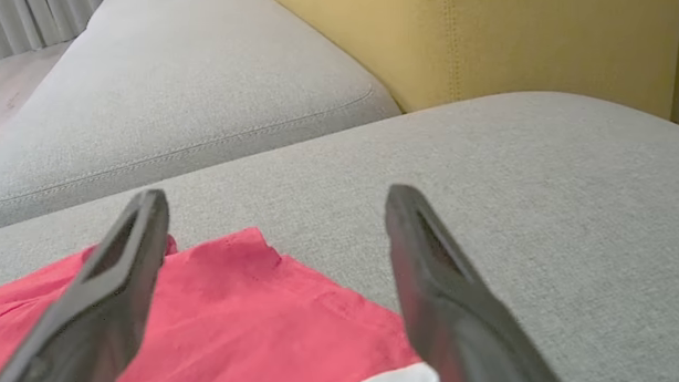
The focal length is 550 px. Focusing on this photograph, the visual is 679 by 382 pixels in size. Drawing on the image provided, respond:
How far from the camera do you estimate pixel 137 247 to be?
0.087 m

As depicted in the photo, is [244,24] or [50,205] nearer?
[50,205]

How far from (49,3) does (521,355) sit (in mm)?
3805

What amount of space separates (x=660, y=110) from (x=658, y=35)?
0.095 metres

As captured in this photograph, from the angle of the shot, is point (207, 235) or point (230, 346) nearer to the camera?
point (230, 346)

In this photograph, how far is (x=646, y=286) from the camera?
10.60 inches

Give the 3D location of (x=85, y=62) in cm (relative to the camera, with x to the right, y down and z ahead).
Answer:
(-46.0, -23.3, 92.7)

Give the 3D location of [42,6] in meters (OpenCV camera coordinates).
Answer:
(-1.870, -1.167, 3.165)

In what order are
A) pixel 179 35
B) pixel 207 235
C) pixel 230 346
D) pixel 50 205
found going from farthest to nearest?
1. pixel 179 35
2. pixel 50 205
3. pixel 207 235
4. pixel 230 346

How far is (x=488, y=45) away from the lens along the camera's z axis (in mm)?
600

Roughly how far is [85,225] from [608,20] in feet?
1.873

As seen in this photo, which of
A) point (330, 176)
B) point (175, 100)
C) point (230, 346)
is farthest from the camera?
point (175, 100)

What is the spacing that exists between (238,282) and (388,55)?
0.494 m

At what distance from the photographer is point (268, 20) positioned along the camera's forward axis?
39.43 inches

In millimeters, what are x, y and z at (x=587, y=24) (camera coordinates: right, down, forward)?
(265, -179, 610)

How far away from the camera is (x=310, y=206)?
1.188 feet

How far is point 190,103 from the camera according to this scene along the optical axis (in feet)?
2.153

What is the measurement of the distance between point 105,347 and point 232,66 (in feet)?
2.310

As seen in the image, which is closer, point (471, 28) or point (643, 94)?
point (471, 28)

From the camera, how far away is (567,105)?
484 mm

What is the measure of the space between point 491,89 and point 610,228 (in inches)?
13.48

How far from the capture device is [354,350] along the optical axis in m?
0.229

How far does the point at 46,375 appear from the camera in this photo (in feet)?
0.216
